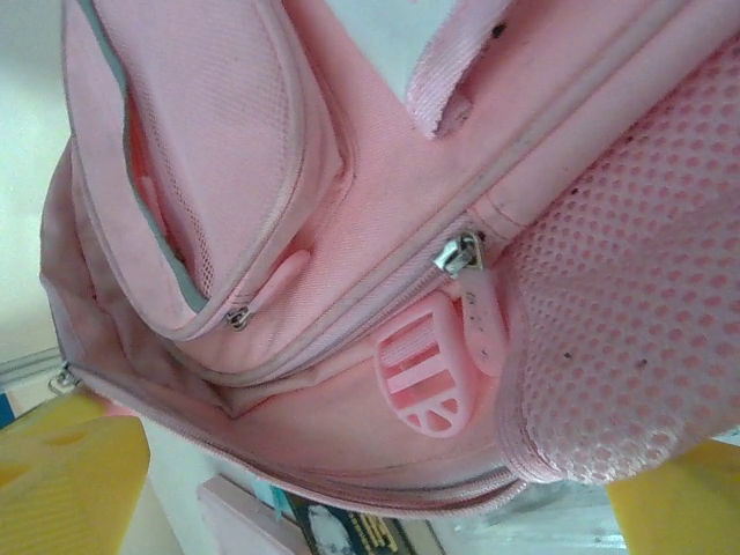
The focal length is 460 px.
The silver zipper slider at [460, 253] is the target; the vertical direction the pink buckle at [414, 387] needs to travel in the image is up.
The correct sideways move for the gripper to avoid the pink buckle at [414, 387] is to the left.
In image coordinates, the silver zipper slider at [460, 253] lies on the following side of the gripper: right.
